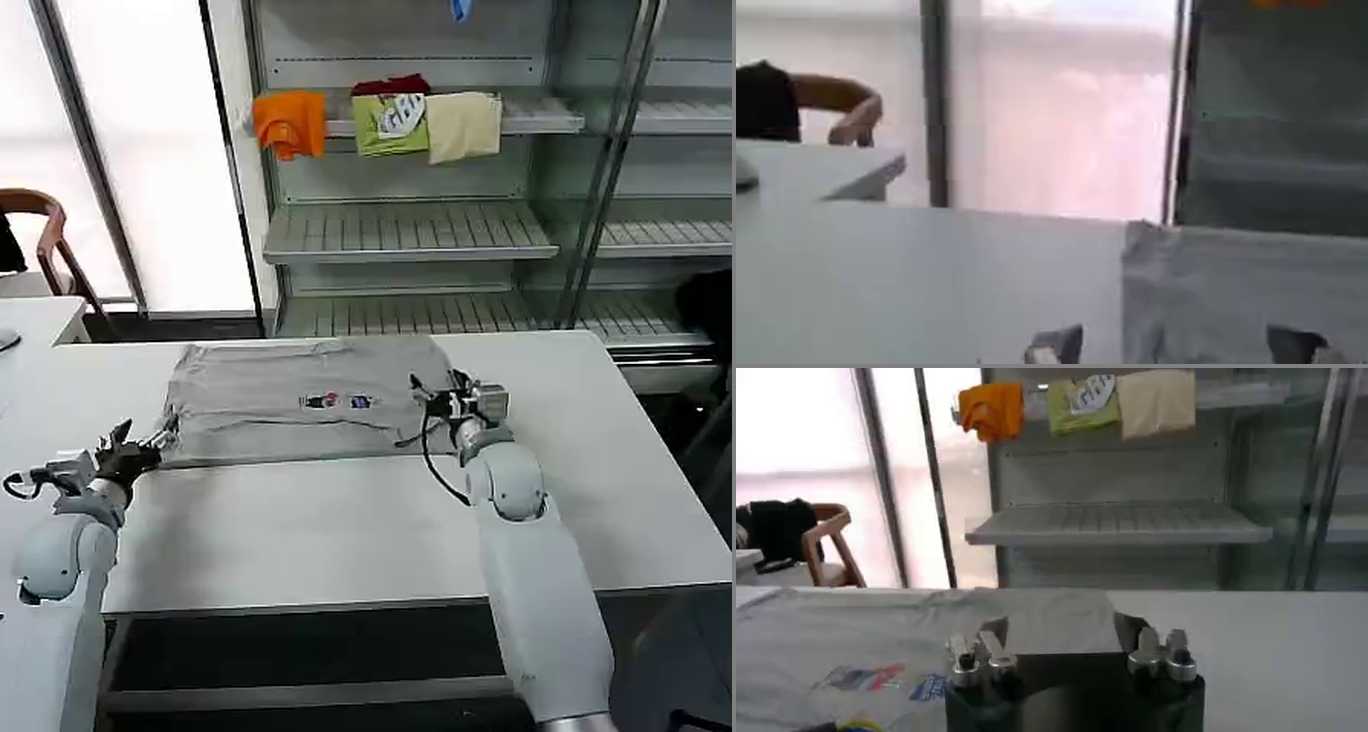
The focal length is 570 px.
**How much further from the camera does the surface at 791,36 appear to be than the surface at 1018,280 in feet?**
Estimated 4.6 feet.

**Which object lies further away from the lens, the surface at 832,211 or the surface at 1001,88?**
I'd go with the surface at 1001,88.

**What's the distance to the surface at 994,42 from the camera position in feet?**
That's 5.5 feet.

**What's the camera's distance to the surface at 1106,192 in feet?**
I'd estimate 5.6 feet.

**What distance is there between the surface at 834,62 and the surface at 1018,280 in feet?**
Just about 5.2 feet.

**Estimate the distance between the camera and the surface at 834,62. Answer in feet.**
5.9 feet, roughly.

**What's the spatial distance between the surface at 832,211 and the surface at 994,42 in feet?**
~3.9 feet

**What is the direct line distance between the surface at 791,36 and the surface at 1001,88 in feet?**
Around 2.1 feet.

